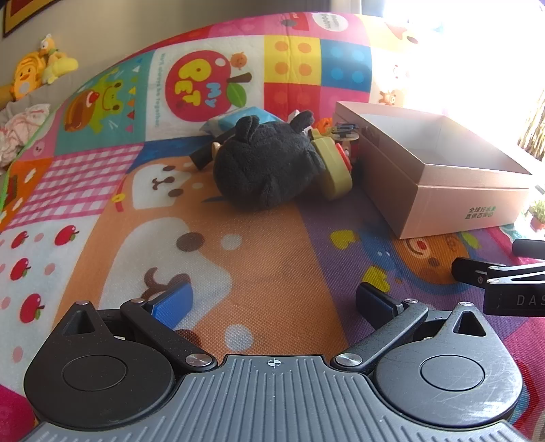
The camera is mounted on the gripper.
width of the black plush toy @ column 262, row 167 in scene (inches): 3.2
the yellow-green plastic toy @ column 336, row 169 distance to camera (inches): 8.2
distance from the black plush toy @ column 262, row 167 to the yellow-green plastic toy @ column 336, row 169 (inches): 2.6
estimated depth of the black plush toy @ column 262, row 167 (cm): 18.2
